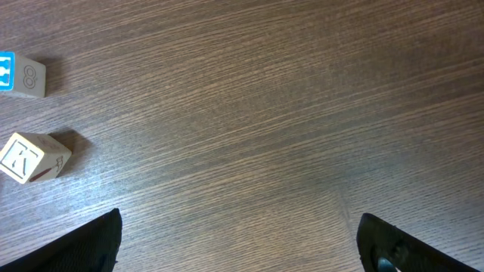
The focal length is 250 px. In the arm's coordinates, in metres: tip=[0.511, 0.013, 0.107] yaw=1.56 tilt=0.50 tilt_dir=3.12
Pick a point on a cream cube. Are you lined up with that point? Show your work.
Cream cube: pixel (34, 155)
Spot straight below the gripper: (239, 185)
Gap right in the image ≈ -0.156 m
Gap up in the image ≈ 0.025 m
Image right, in the arm's axes = (cos(yaw), sin(yaw)) = (cos(1.56), sin(1.56)) = (0.011, 1.000)
Image up, in the arm's axes = (-sin(yaw), cos(yaw)) = (-1.000, 0.011)
Move = gap right × image right + gap up × image up = -0.156 × (0.011, 1.000) + 0.025 × (-1.000, 0.011) = (-0.027, -0.156) m
Target = tip + move = (0.511, 0.013) + (-0.027, -0.156) = (0.484, -0.143) m
Distance to move = √((-0.027)² + (-0.156)²) = 0.158 m
Lined up (within 0.02 m)? 0.158 ≥ 0.02, so no
